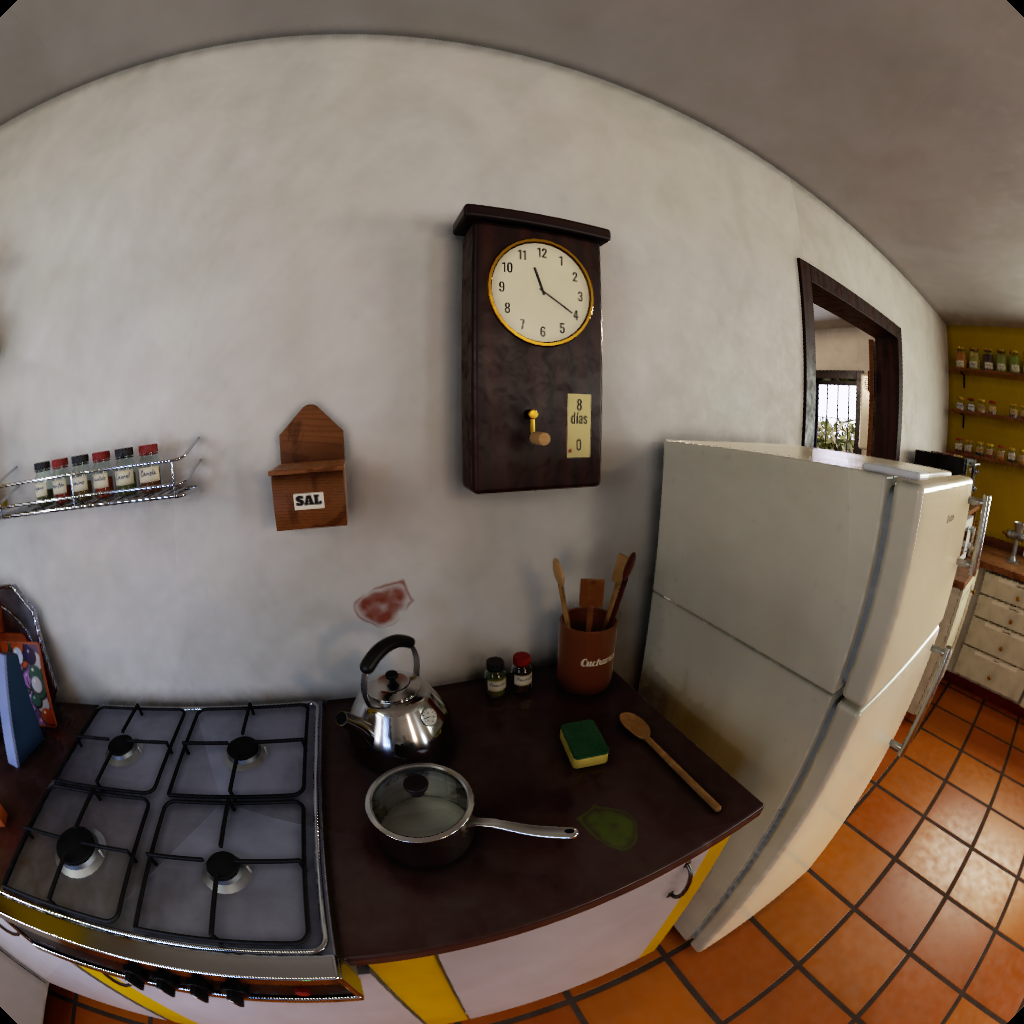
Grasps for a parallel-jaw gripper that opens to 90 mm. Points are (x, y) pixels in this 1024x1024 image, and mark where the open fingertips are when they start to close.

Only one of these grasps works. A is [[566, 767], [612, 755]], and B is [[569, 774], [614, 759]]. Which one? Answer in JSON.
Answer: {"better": "A", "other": "slips"}

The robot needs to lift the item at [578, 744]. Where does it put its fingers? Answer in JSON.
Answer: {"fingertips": [[564, 762], [610, 753]]}

